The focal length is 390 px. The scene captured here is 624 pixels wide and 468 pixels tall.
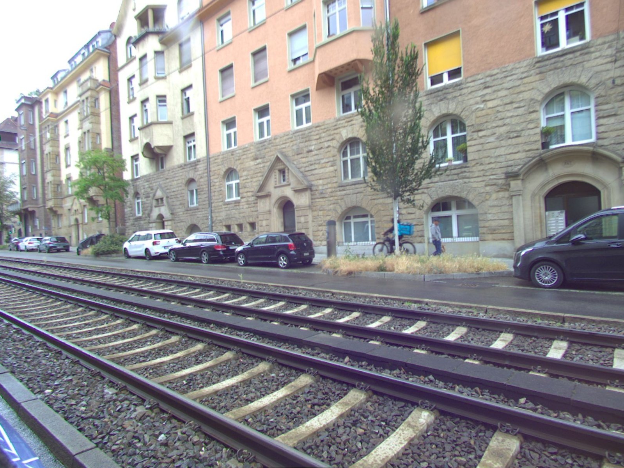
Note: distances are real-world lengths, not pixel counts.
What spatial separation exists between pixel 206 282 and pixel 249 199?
40.4ft

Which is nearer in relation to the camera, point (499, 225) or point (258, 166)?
point (499, 225)

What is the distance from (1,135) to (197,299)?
8050 cm

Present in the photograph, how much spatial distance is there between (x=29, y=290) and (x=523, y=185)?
1648cm

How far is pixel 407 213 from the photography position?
55.2 ft

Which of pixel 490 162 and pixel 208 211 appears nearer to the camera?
pixel 490 162

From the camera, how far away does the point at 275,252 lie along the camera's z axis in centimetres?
1580

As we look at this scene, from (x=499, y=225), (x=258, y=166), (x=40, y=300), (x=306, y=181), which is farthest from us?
(x=258, y=166)

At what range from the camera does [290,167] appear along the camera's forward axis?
822 inches

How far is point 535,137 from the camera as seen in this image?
13688 millimetres

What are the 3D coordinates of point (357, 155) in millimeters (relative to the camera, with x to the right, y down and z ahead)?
(2242, -3761, 19051)

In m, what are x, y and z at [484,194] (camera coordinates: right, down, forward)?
(6.55, -1.45, 14.87)

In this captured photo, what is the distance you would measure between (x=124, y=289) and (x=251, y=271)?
5.80 m

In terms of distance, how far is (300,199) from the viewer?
20.6 m

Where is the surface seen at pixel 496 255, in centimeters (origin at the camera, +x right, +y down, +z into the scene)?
(687, 77, 1458)

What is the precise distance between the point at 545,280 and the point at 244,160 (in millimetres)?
18147

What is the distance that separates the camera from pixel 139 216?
33.3m

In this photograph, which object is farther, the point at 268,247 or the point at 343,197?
the point at 343,197

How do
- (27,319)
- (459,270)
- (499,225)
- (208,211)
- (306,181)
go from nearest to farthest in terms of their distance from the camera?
(27,319), (459,270), (499,225), (306,181), (208,211)

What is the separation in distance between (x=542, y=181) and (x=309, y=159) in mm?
10765

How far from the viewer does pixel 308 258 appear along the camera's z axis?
15783 mm

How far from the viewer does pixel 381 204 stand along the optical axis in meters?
17.8

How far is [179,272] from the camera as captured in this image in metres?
16.0
